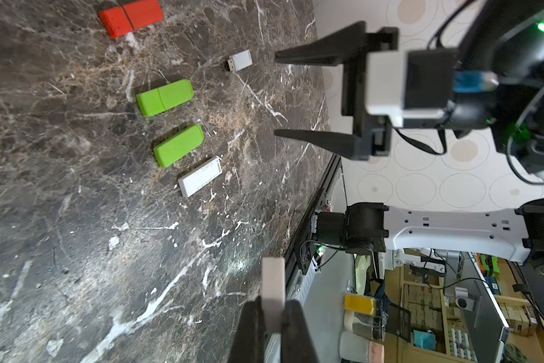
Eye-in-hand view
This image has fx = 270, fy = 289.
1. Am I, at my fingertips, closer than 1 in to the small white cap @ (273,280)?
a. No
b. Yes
b
